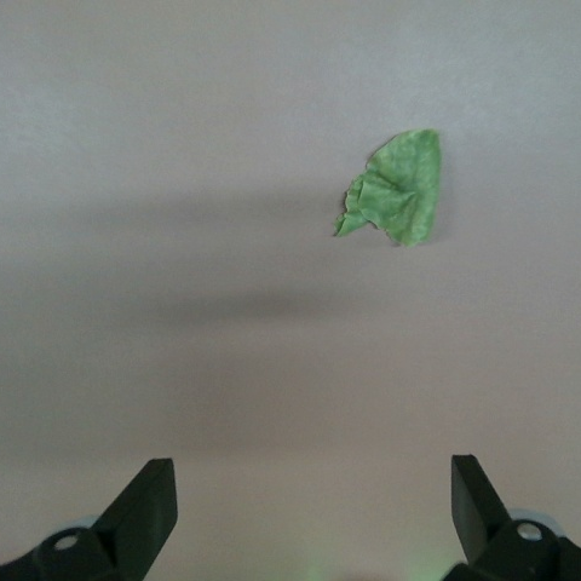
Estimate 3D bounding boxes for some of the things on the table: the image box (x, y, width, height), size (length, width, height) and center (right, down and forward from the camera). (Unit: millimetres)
1. green leaf: [335, 130, 106, 116]; [113, 94, 25]; [100, -104, 458] mm

